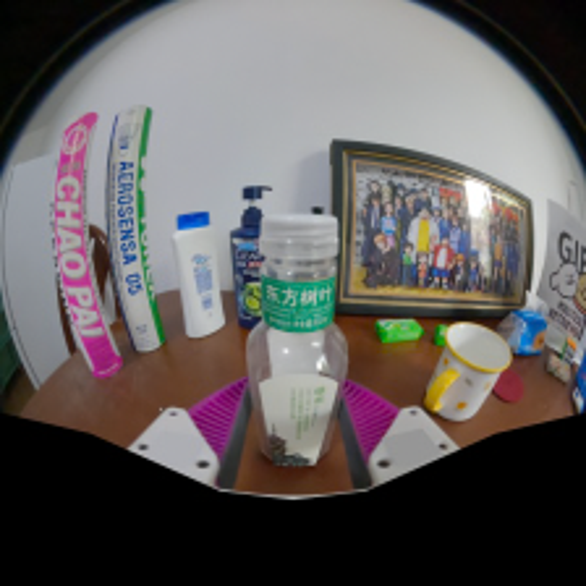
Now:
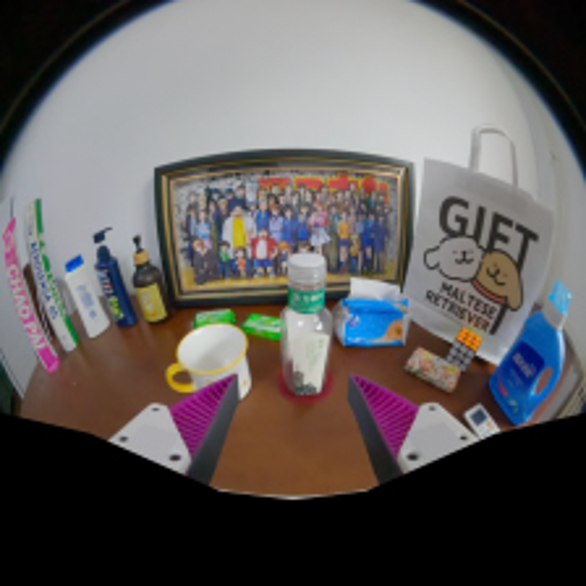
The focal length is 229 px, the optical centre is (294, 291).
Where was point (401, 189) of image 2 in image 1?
[525, 221]
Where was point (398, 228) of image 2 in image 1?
[523, 256]
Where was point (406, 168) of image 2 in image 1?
[528, 204]
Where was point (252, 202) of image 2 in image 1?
[436, 208]
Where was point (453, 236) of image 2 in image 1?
[565, 263]
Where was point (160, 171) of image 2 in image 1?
[342, 145]
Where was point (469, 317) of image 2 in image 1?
[570, 328]
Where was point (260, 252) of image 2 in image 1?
[440, 261]
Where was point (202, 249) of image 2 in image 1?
[385, 246]
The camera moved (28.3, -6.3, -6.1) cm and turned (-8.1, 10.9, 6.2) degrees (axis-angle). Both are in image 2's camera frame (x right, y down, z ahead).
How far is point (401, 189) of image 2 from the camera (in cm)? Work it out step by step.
Match in image 1: (525, 221)
Lens distortion: too large to triangulate
Estimated depth: about 46.2 cm
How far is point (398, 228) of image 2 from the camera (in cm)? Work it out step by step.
Match in image 1: (523, 256)
Lens distortion: too large to triangulate
Estimated depth: about 49.8 cm
